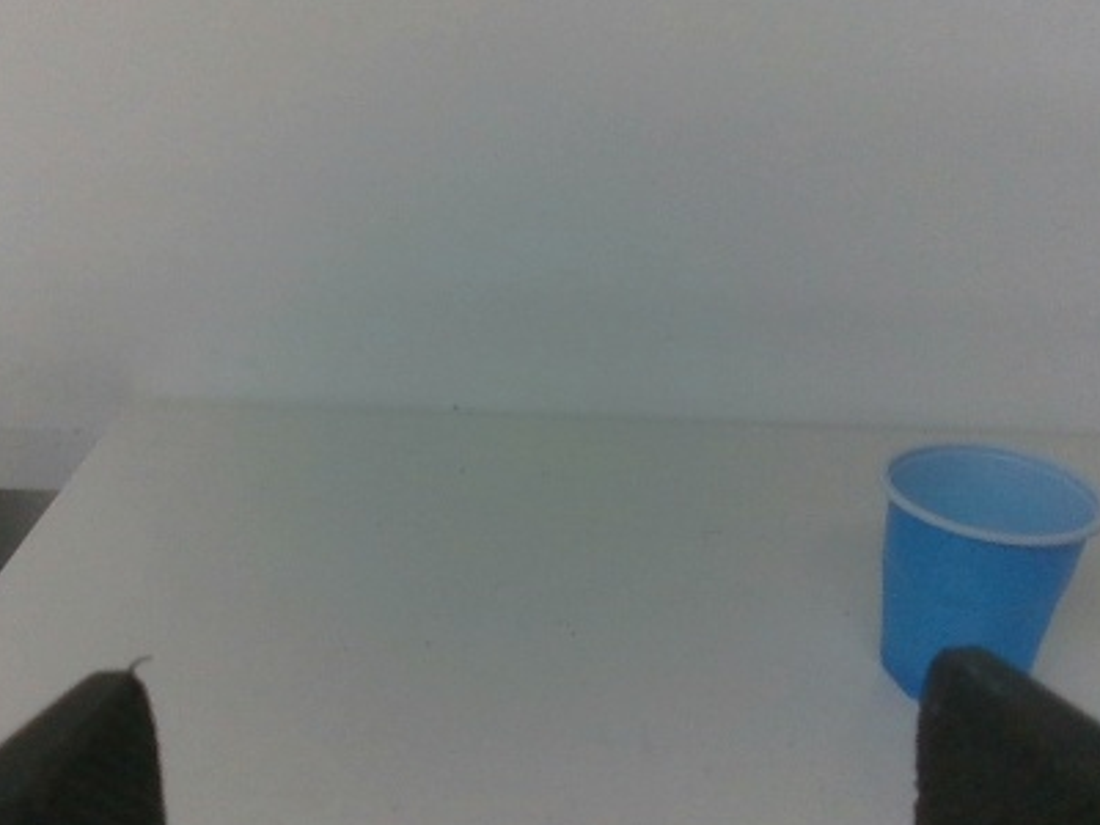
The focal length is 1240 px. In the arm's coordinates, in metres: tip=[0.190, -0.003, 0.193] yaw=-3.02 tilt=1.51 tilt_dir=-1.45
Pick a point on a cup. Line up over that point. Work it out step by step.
Cup: at (985, 567)
Going straight down, the gripper lands: below the picture
Offset right in the picture ~ 0.159 m
Offset up in the picture ~ 0.245 m
Picture right, in the arm's axes = (cos(yaw), sin(yaw)) = (cos(-3.02), sin(-3.02)) = (-0.993, -0.121)
Picture up, in the arm's axes = (-sin(yaw), cos(yaw)) = (0.121, -0.993)
Move = offset right * picture right + offset up * picture up = 0.159 * (-0.993, -0.121) + 0.245 * (0.121, -0.993) = (-0.128, -0.263) m
Target = tip + move = (0.190, -0.003) + (-0.128, -0.263) = (0.062, -0.266) m
Distance to move = sqrt((-0.128)**2 + (-0.263)**2) = 0.292 m
Lined up already (within 0.02 m)? 0.292 >= 0.02, so no
